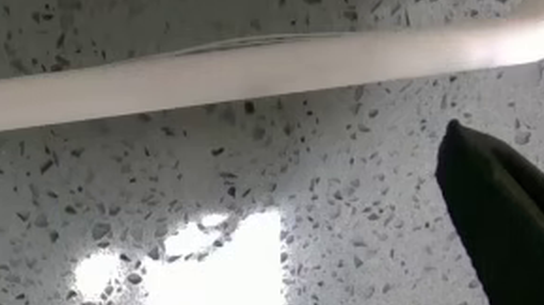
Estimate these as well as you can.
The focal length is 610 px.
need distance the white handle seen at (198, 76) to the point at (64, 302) 0.086 meters.
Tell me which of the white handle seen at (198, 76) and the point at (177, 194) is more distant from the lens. The point at (177, 194).
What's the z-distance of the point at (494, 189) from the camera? 0.105 meters.
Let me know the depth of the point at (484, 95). 0.177 meters.
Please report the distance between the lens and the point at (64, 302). 0.162 meters.
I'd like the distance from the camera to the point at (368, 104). 0.171 meters.
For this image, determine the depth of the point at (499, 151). 0.111 meters.
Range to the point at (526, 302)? 0.098 meters.
